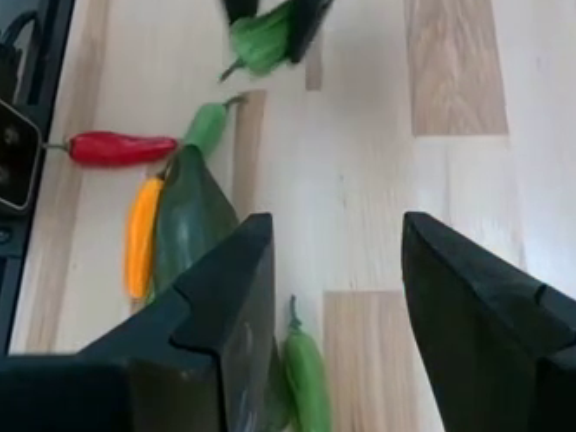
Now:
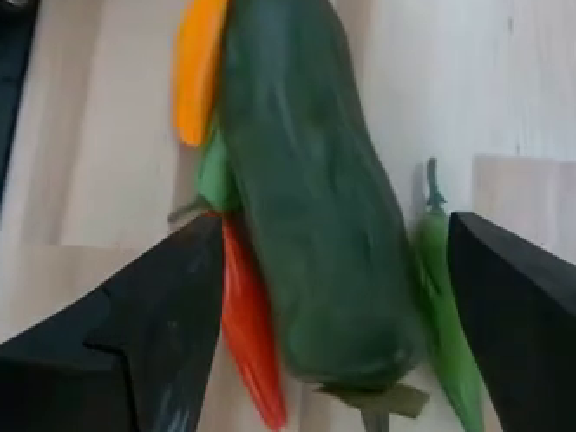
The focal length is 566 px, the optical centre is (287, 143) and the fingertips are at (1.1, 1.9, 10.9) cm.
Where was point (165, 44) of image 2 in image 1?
[120, 227]
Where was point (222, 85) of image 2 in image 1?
[154, 260]
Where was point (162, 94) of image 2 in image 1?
[118, 262]
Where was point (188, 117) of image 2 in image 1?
[134, 279]
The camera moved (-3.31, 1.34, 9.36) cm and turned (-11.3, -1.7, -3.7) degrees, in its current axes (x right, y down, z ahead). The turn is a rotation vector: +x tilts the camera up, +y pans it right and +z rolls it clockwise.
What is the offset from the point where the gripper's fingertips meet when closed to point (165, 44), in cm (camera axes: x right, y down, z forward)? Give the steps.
Match in image 1: (120, 227)
Lens distortion: small
With the camera's turn undone = (120, 227) rotated by (11.3, 1.7, 3.7) degrees = (138, 104)
Parallax in y = 104 − 44 = 60 px
Pixels from centre = 104 − 143 = -39 px
Depth = (focal length × move down − pixels from centre × move ahead) ÷ parallax = (566 × 1.34 − (-39) × 9.36) ÷ 60 = (758.44 − (-365.04)) ÷ 60 = 1123.48 ÷ 60 = 18.7 cm
Right of the camera = (x − centre x) × depth ÷ focal length = (165 − 287) × 18.7 ÷ 566 = -4.0 cm
Down from the camera = (y − centre y) × depth ÷ focal length = (44 − 143) × 18.7 ÷ 566 = -3.3 cm
Offset = (right, down, depth) − fingertips = (-4.0, -3.3, 18.7) − (1.1, 1.9, 10.9) = (-5.1, -5.2, 7.8) cm
Between the fingers? no
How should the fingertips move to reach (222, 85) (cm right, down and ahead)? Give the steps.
Match in image 1: (154, 260)
Lens distortion: small
With the camera's turn undone = (154, 260) rotated by (11.3, 1.7, 3.7) degrees = (170, 138)
Parallax in y = 138 − 85 = 53 px
Pixels from centre = 138 − 143 = -5 px
Depth = (focal length × move down − pixels from centre × move ahead) ÷ parallax = (566 × 1.34 − (-5) × 9.36) ÷ 53 = (758.44 − (-46.8)) ÷ 53 = 805.24 ÷ 53 = 15.2 cm
Right of the camera = (x − centre x) × depth ÷ focal length = (222 − 287) × 15.2 ÷ 566 = -1.7 cm
Down from the camera = (y − centre y) × depth ÷ focal length = (85 − 143) × 15.2 ÷ 566 = -1.6 cm
Offset = (right, down, depth) − fingertips = (-1.7, -1.6, 15.2) − (1.1, 1.9, 10.9) = (-2.8, -3.5, 4.3) cm
Between the fingers? no
